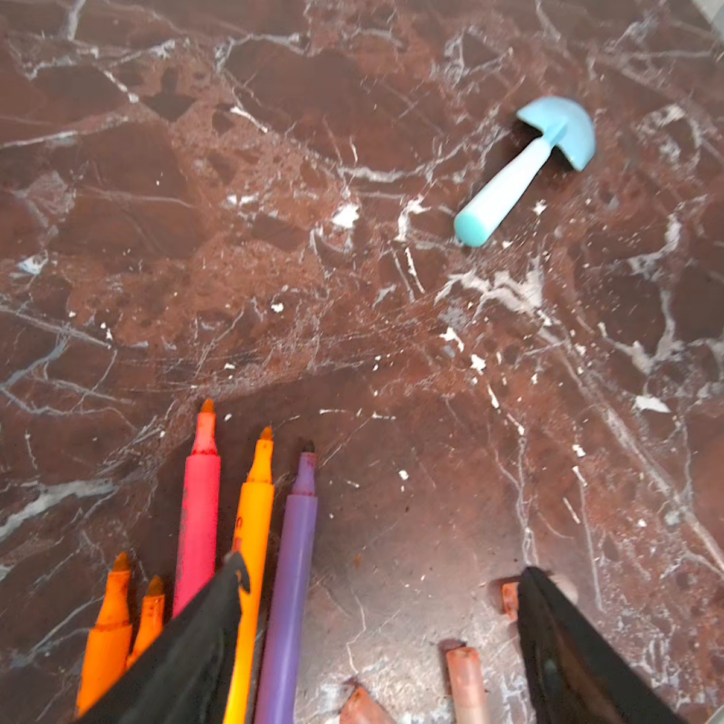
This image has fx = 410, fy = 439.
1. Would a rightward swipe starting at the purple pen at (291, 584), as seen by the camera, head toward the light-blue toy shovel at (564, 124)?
yes
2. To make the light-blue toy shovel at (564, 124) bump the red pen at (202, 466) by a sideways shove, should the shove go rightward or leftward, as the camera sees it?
leftward
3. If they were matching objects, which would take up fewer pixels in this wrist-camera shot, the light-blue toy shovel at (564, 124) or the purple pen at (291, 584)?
the light-blue toy shovel
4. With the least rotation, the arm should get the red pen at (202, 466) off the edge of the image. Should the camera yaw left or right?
right
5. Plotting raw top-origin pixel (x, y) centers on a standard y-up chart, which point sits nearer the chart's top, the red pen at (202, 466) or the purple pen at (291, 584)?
the purple pen
